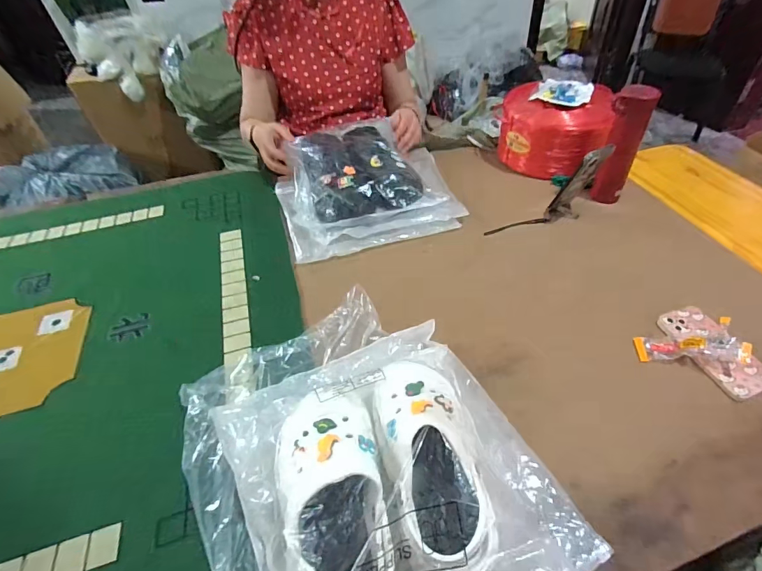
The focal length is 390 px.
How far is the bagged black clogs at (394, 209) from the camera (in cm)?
83.8
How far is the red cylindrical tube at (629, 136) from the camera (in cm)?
81.0
